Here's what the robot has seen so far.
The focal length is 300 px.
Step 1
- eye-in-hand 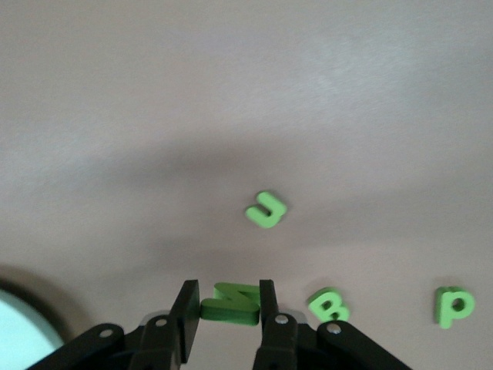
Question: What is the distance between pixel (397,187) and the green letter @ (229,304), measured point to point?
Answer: 0.151m

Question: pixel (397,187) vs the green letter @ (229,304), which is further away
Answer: pixel (397,187)

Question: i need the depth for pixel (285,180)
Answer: 0.226m

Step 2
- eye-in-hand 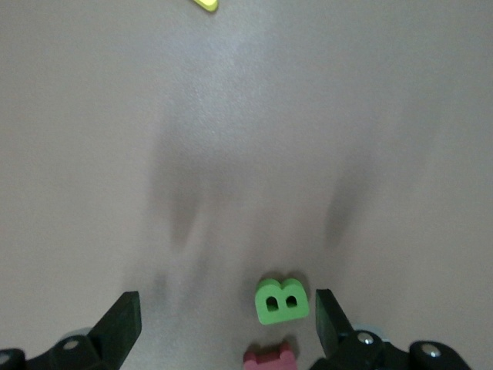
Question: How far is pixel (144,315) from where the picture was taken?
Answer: 0.186m

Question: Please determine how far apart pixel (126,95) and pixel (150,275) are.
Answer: 0.108m

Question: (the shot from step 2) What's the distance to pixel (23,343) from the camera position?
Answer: 0.188m

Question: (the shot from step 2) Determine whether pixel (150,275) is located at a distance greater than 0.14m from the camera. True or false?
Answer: true

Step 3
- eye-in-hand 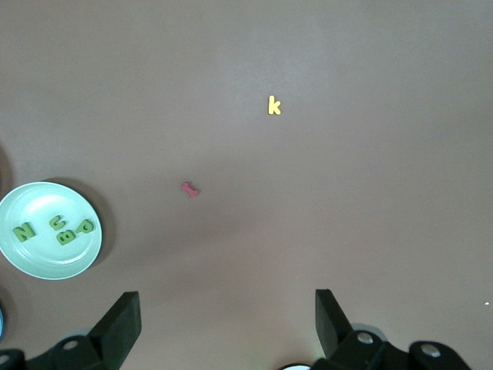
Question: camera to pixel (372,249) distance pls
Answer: 0.635m

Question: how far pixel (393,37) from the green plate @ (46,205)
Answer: 0.730m

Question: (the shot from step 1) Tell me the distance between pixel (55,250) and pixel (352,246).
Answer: 0.247m

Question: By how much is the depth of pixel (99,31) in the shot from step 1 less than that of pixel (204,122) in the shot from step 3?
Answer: 0.348m

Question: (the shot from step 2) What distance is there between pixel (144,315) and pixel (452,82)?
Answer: 0.232m

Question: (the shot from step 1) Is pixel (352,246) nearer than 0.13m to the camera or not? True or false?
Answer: false

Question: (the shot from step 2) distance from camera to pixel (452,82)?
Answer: 0.170m

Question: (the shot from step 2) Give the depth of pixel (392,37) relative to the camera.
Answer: 0.167m

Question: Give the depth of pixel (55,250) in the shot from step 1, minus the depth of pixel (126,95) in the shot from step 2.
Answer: 0.083m

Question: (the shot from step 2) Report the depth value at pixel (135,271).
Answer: 0.182m

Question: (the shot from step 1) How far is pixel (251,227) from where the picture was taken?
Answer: 0.235m

